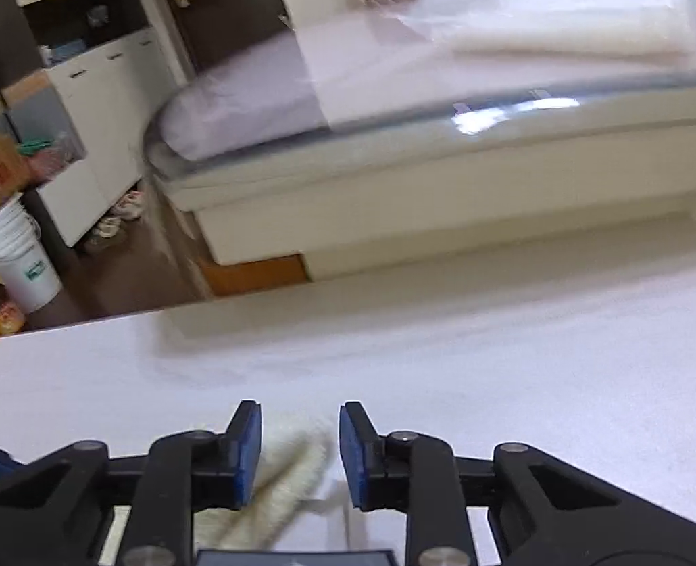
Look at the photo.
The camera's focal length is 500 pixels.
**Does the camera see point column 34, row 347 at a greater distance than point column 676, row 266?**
yes

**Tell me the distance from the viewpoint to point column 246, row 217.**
28.0 cm

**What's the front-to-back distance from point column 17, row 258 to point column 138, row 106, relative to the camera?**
87.3 cm

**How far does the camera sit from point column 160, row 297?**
165.1 cm

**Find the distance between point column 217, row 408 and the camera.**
23.9 cm

